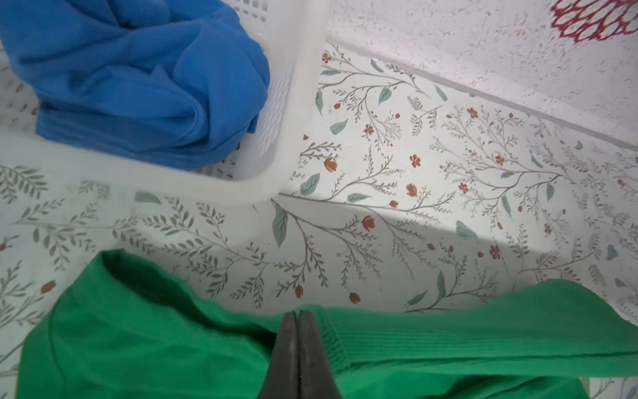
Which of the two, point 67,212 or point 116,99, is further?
point 67,212

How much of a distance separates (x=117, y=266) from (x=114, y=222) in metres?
0.038

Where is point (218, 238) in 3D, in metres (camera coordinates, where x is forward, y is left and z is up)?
(0.207, 0.077, -0.036)

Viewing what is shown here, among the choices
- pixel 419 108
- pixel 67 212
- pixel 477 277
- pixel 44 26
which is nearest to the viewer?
pixel 44 26

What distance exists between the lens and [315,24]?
16.4 centimetres

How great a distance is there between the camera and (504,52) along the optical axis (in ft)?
1.096

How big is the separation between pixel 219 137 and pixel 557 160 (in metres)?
0.503

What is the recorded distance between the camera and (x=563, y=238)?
30.8cm

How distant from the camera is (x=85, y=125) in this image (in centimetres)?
16.4

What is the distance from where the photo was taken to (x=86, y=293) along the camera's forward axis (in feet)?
0.515

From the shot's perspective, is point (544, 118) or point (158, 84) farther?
point (544, 118)

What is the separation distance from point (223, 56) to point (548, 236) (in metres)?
0.442

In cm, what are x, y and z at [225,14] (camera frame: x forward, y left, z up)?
(19.5, 6.6, 15.0)

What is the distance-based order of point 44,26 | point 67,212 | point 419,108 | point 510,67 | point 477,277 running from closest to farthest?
point 44,26 → point 67,212 → point 477,277 → point 419,108 → point 510,67

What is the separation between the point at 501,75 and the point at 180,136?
1.600 feet

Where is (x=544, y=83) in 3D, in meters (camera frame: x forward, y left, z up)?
(0.373, -0.407, 0.177)

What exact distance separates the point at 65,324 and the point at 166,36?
0.200 meters

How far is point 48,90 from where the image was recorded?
148mm

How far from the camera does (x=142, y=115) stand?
0.523 feet

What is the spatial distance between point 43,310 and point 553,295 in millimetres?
478

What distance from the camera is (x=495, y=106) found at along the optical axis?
35.4 centimetres

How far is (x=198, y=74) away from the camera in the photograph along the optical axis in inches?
6.27

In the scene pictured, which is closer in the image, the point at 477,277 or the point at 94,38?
the point at 94,38
